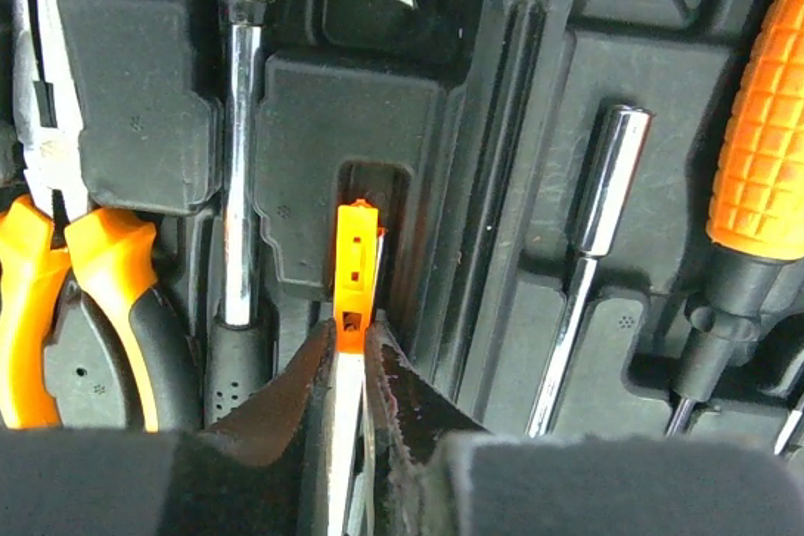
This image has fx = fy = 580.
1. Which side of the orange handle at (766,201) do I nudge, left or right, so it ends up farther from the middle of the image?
left
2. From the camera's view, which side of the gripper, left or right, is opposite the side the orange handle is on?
left
